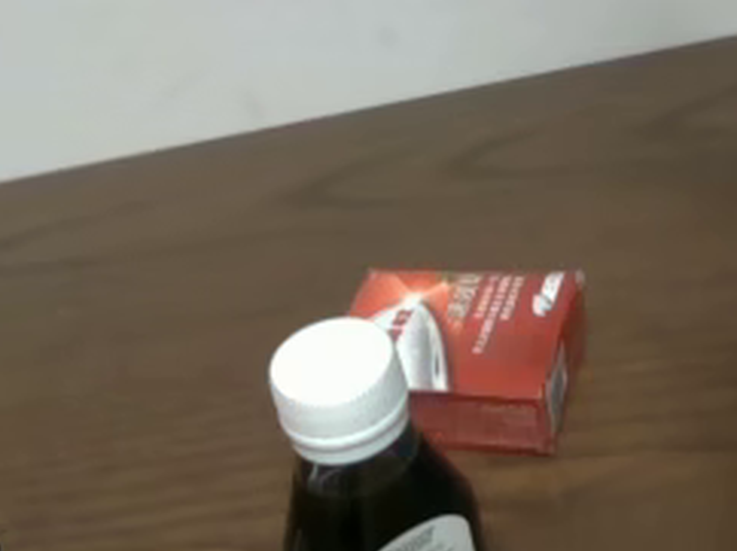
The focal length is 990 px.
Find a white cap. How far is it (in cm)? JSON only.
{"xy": [336, 366], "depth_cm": 22.1}
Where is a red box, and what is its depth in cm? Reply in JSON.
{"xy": [485, 327], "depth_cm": 35.0}
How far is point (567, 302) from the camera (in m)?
0.35
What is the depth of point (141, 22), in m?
0.57
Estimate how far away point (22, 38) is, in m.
0.56
